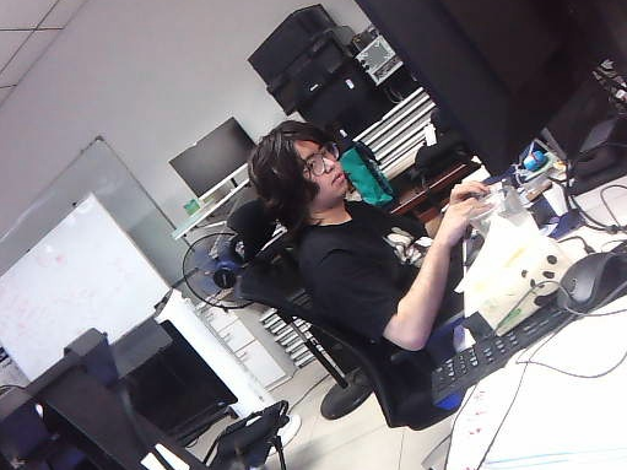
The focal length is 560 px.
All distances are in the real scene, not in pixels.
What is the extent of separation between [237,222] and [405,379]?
0.631 m

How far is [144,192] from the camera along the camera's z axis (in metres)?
3.799

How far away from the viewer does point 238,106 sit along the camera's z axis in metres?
3.515

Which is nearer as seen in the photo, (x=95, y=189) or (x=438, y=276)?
(x=438, y=276)

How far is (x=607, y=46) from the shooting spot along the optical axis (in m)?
0.910

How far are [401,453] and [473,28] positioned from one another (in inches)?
68.44

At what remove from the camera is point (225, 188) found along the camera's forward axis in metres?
3.589

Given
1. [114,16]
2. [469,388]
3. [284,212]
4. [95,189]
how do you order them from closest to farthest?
[469,388] < [284,212] < [114,16] < [95,189]

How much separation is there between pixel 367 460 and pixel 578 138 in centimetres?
163.7

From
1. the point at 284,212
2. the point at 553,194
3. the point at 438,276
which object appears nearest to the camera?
the point at 553,194

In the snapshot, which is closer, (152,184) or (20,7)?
(20,7)

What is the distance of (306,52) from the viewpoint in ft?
10.401

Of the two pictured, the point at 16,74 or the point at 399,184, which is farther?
the point at 16,74

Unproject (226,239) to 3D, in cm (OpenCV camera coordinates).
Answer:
(-42.1, 2.4, 268.2)

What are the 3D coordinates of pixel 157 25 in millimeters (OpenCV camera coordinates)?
(-957, -1286, 3469)

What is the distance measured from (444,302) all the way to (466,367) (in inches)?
22.46

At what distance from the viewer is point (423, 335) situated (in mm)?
1314

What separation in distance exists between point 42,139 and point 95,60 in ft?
2.258

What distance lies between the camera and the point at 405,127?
120.07 inches

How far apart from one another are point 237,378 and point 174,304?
1.504ft

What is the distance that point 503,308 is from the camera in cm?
78.3

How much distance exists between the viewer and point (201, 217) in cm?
364.8

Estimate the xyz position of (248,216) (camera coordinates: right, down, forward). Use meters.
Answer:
(-0.189, -0.053, 1.618)
